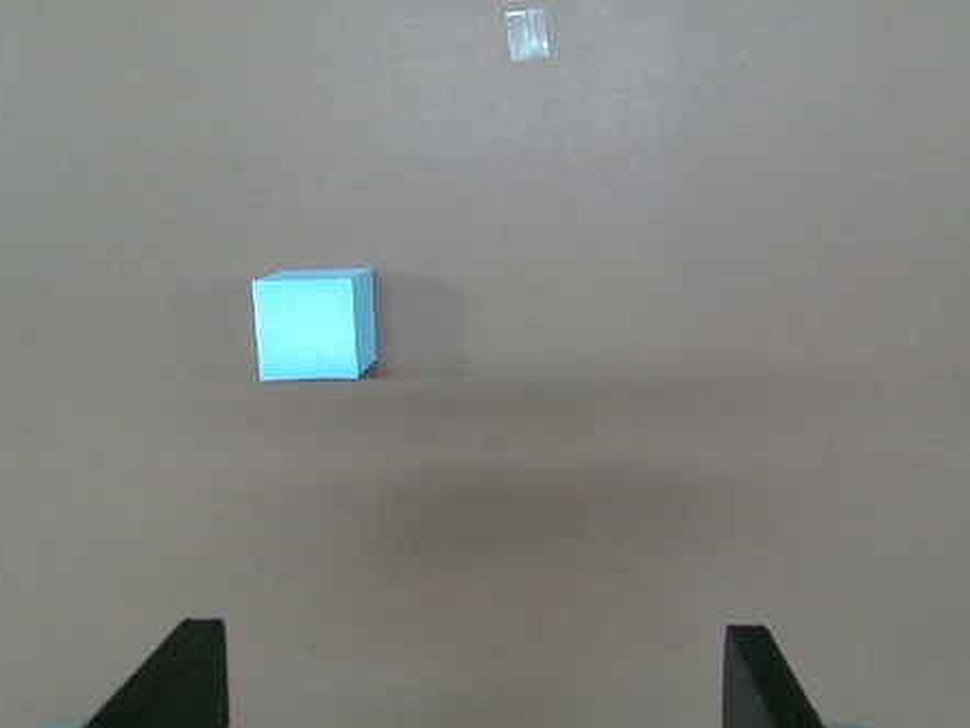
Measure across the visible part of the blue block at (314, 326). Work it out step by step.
Actual size ≈ 6.4 cm
Edges: (313, 270), (316, 377)
Size in pixels = √((316 − 313)² + (377 − 270)²) = 107 px
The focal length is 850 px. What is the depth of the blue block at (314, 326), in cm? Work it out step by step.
Depth = focal length × actual size ÷ size in pixels = 850 × 6.4 ÷ 107 = 50.8 cm
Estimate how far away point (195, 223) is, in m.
0.550
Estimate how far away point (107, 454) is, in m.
0.576
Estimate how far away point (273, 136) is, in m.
0.540
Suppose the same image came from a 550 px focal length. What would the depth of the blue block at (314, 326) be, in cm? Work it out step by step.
Depth = focal length × actual size ÷ size in pixels = 550 × 6.4 ÷ 107 = 32.9 cm
